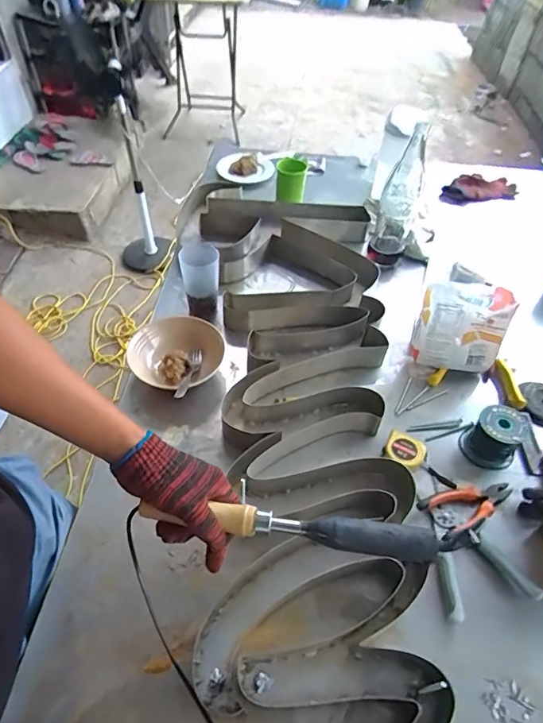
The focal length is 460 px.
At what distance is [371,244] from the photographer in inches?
43.38

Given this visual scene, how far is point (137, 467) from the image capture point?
435 mm

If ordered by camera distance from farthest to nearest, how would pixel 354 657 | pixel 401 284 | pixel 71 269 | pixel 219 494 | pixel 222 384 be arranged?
pixel 71 269 → pixel 401 284 → pixel 222 384 → pixel 354 657 → pixel 219 494

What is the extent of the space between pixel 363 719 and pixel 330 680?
0.051 m

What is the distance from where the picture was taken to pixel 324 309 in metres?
0.920

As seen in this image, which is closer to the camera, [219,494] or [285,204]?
[219,494]

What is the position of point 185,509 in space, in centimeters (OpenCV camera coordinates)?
(-8.3, 14.3, 42.9)

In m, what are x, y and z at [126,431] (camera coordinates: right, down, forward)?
(-0.144, 0.069, 0.442)

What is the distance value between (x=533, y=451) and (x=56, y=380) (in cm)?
69.9

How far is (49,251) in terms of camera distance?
2.242 m

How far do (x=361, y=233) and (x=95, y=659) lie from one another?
38.70 inches

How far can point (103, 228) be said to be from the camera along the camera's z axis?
2.377 meters

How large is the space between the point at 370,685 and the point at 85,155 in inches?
105.04

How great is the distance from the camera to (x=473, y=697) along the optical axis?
0.520 meters

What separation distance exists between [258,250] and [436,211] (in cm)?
47.5

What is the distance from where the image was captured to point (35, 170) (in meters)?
2.431

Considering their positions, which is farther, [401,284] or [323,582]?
[401,284]

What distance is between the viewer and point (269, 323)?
0.900 metres

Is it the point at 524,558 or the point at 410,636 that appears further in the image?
the point at 524,558

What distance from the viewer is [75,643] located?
532mm

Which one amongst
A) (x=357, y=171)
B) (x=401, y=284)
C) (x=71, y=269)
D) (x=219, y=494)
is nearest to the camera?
(x=219, y=494)

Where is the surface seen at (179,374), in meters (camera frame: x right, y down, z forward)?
(-0.163, 0.024, 0.794)

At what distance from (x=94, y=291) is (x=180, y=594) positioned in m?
1.798
